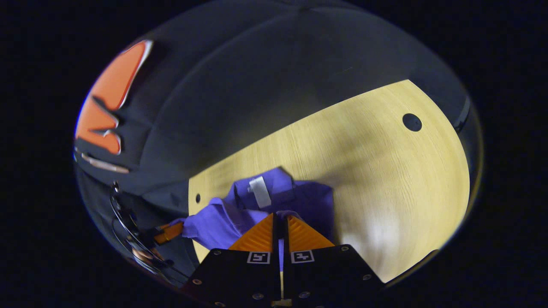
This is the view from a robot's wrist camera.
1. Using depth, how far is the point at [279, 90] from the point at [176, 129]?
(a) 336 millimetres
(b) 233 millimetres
b
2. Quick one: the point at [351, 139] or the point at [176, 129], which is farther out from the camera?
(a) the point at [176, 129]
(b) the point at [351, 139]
b
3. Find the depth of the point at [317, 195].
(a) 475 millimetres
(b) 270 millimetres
b
